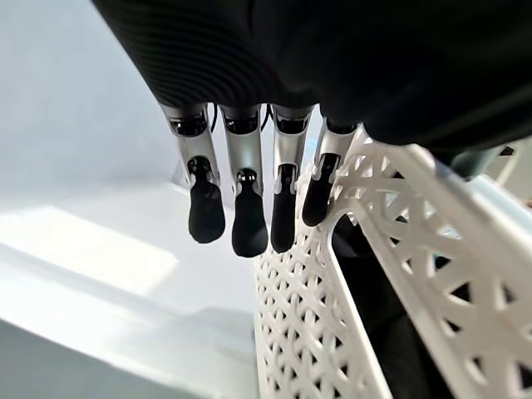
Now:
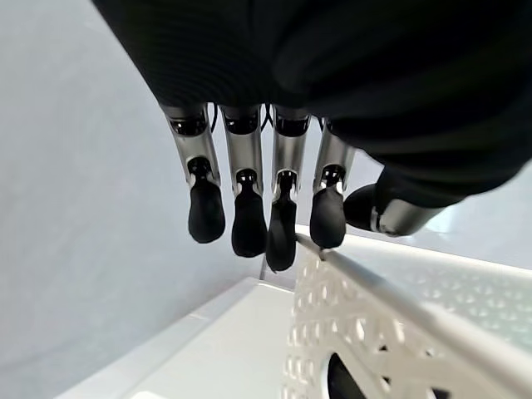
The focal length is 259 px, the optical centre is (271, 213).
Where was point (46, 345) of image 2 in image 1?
out of view
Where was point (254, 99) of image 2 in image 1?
on the gripper
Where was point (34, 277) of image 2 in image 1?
out of view
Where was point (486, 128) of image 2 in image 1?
on the gripper
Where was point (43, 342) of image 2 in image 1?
out of view
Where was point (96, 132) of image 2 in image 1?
out of view
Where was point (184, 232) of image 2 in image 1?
[106, 125]
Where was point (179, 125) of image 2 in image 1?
on the gripper
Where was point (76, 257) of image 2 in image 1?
out of view
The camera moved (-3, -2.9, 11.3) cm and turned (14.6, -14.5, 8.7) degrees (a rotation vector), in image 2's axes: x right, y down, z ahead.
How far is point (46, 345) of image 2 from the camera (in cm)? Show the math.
In image 1: out of view, so can't triangulate
Depth ≈ 63.1 cm
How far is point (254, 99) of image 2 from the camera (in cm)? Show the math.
In image 1: it moves with the camera, so can't triangulate
Depth ≈ 8.4 cm
